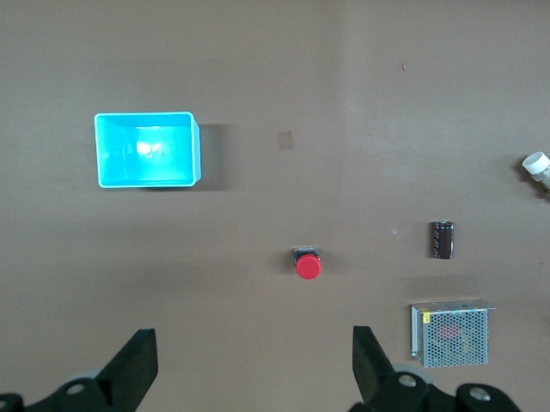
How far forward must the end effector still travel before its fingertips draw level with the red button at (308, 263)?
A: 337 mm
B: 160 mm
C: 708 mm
A
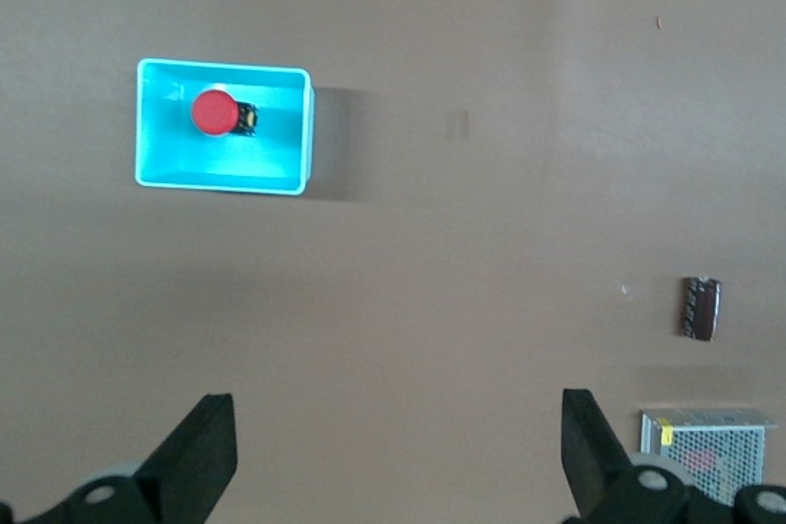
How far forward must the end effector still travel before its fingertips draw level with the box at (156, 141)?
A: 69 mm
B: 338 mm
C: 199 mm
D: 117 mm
B
